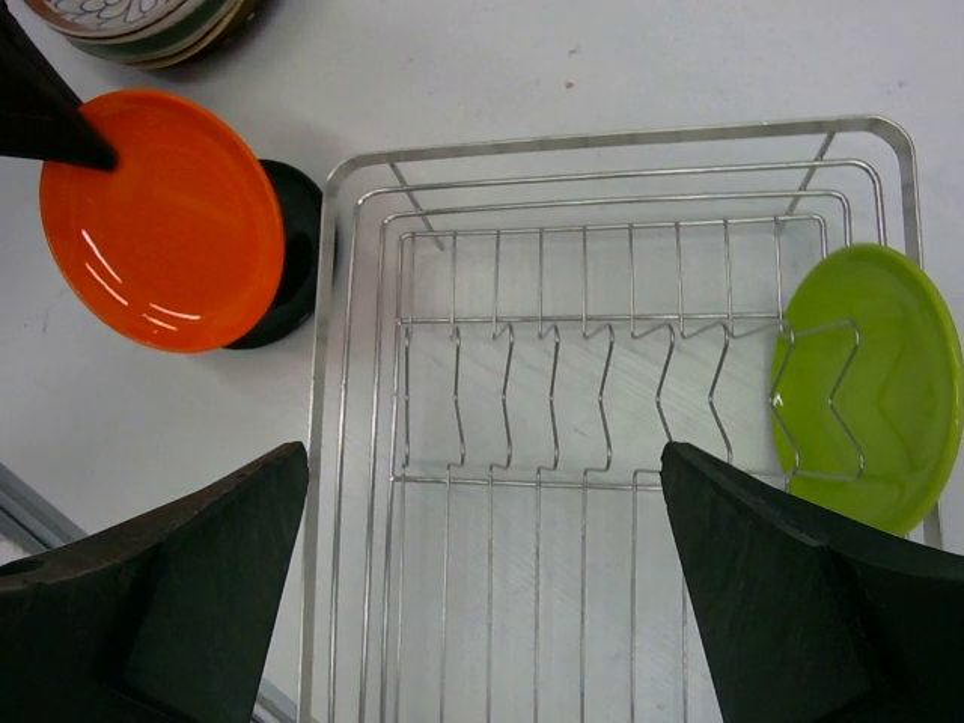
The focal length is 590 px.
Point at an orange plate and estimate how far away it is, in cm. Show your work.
Pixel: (169, 241)
Opposite edges: (80, 167), (273, 294)
Apparent span = √((273 − 80)² + (294 − 167)²) = 231 px
Physical span ≈ 13.5 cm
Distance = focal length × physical span ÷ apparent span = 590 × 13.5 ÷ 231 = 34.5 cm
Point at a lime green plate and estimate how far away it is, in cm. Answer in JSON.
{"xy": [898, 392], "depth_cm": 26.5}
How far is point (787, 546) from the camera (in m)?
0.087
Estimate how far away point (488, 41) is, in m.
0.450
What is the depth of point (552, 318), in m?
0.412
